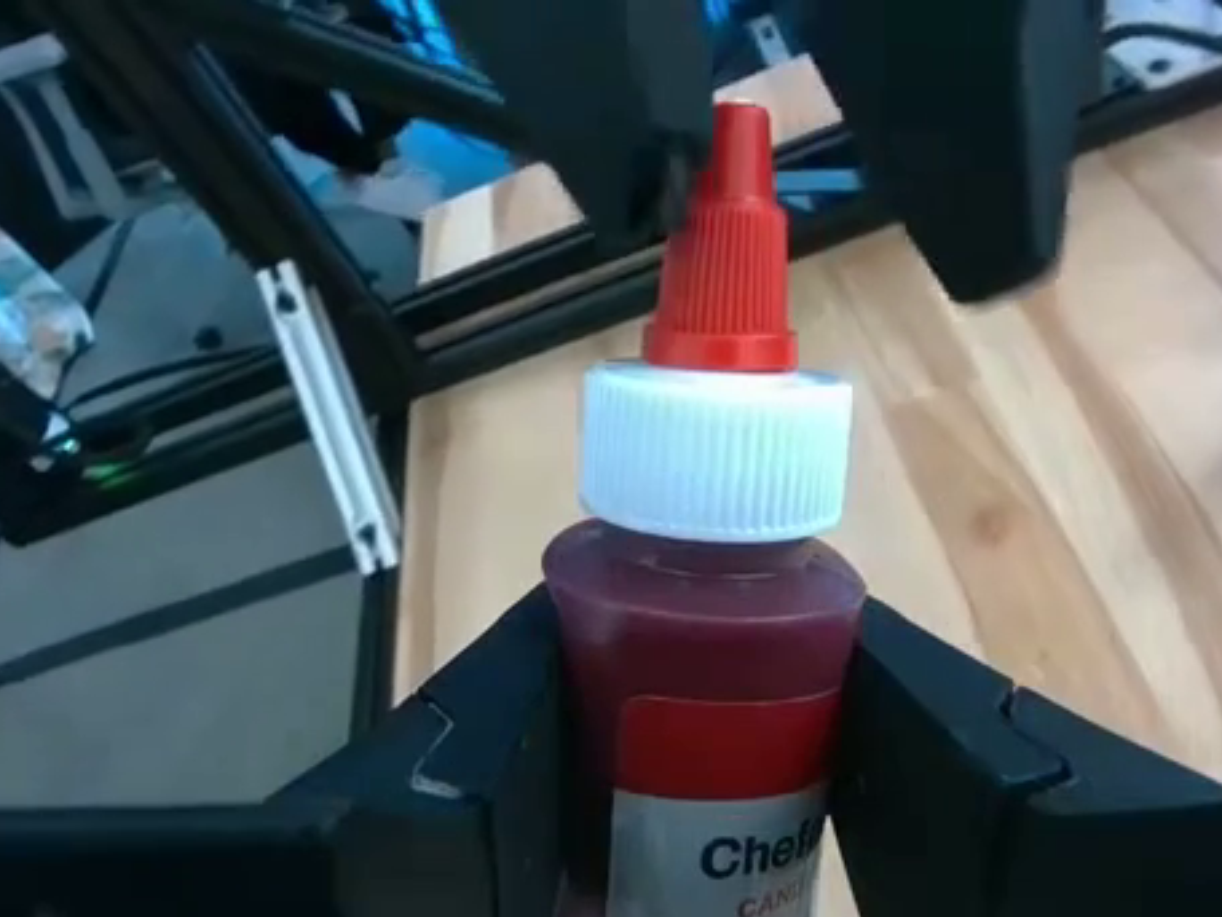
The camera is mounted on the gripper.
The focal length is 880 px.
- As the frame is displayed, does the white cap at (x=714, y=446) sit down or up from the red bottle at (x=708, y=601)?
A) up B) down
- A) up
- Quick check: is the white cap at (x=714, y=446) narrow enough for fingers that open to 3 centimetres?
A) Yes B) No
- A) Yes
